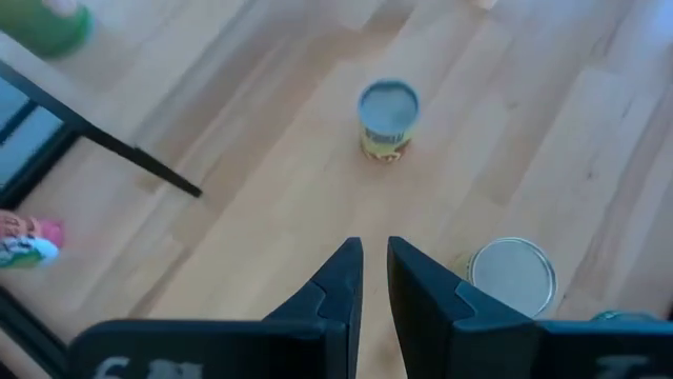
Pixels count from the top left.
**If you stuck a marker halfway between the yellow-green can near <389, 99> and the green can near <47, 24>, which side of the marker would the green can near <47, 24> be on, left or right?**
left

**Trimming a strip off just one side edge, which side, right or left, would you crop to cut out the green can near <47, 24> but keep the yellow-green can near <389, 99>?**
left

